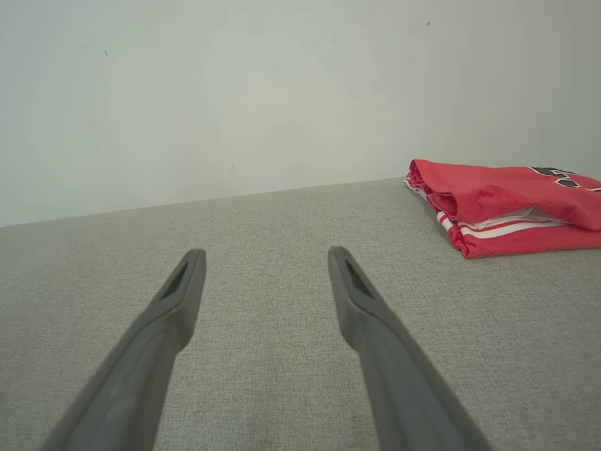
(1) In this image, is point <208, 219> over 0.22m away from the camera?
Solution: yes
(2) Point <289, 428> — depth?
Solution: about 0.173m
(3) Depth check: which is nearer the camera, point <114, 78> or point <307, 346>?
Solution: point <307, 346>
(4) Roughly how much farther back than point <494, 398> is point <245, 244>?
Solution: about 0.146m
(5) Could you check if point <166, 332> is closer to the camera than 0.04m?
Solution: no
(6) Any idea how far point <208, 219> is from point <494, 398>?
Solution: about 0.333m
